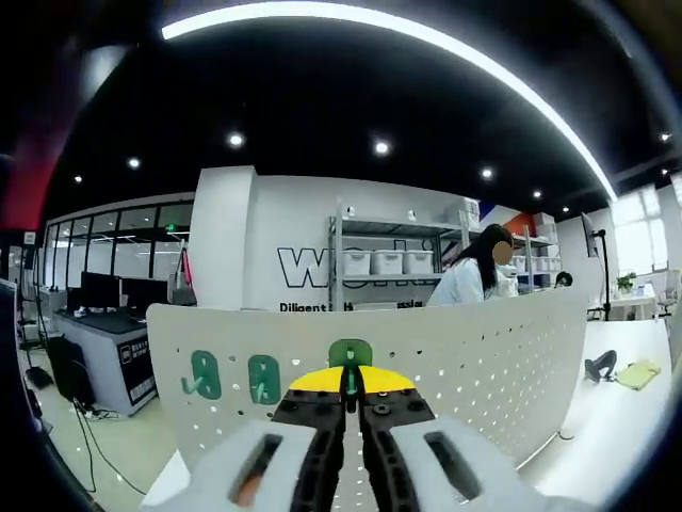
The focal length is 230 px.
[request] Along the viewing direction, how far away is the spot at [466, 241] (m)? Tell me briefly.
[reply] Close to 2.28 m.
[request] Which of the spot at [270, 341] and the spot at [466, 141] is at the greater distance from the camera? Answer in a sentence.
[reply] It would be the spot at [466, 141].
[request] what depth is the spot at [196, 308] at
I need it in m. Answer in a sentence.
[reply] Its depth is about 0.15 m.
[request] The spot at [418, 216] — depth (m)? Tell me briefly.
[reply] Approximately 2.98 m.
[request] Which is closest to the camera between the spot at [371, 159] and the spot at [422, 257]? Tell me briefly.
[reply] The spot at [422, 257].
